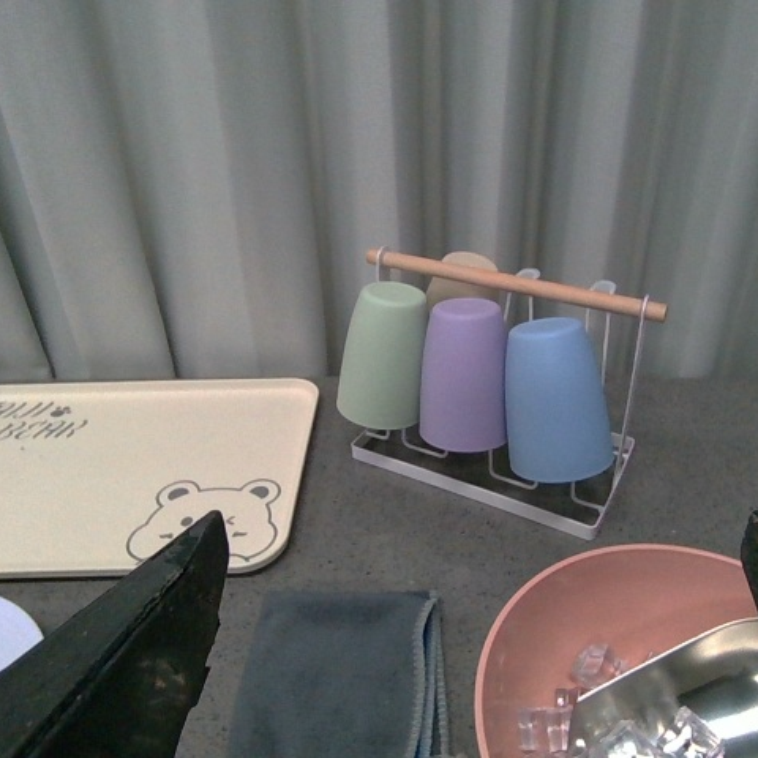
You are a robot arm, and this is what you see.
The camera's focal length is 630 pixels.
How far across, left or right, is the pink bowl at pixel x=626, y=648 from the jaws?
Just about 106 mm right.
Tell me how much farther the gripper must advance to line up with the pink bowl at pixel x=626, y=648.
About 154 mm.
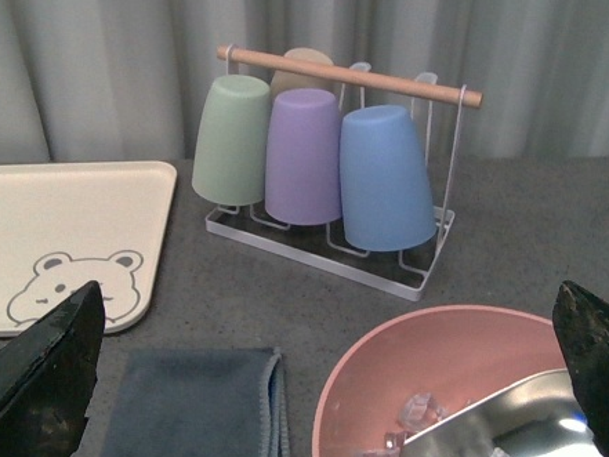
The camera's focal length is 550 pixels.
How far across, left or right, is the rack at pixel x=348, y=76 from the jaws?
Just about 57 mm right.
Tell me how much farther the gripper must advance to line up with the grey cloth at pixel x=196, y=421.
About 163 mm.
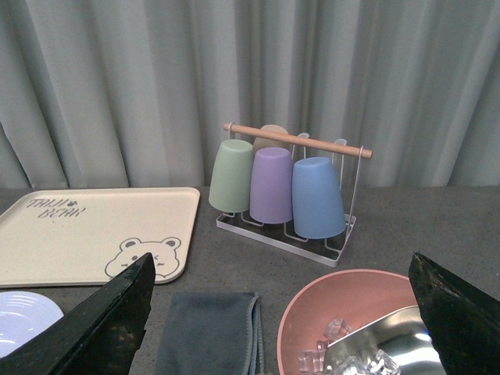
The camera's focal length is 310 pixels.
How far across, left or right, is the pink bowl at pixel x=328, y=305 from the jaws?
Just about 78 mm right.
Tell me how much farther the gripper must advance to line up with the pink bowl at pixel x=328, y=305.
About 159 mm.
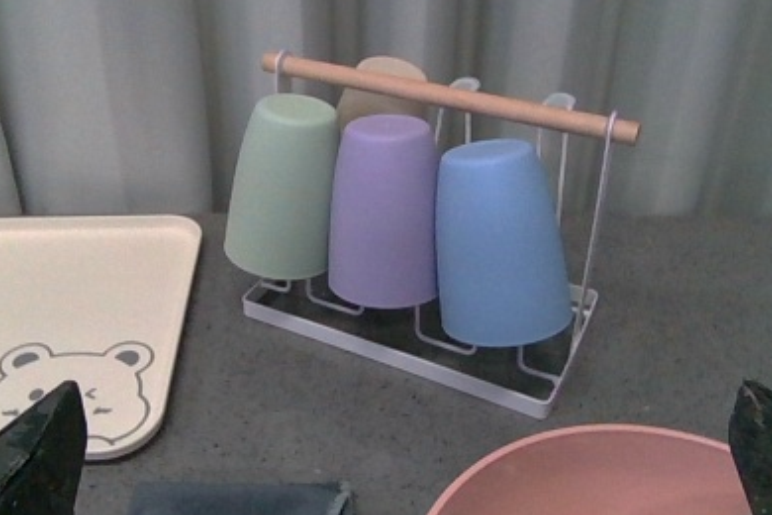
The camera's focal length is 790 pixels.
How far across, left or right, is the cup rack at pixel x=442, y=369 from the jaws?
Just about 65 mm right.
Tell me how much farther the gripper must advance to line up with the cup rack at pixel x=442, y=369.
About 319 mm.
